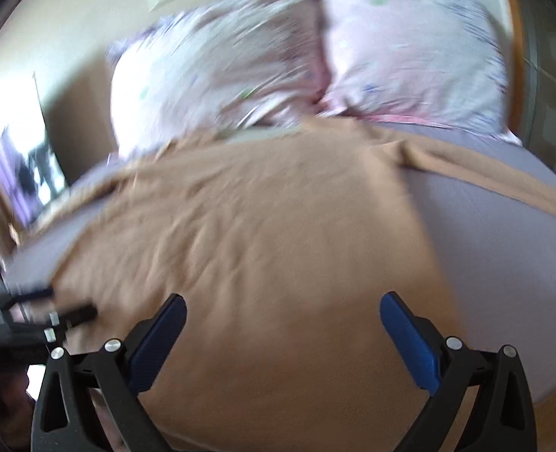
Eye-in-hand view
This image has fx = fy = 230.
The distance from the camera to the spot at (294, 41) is 36.4 cm.
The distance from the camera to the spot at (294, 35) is 35.7 cm.
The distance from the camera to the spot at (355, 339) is 11.1 cm.
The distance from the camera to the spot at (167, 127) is 45.1 cm.
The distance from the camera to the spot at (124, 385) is 4.5 cm.
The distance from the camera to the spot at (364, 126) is 35.3 cm.
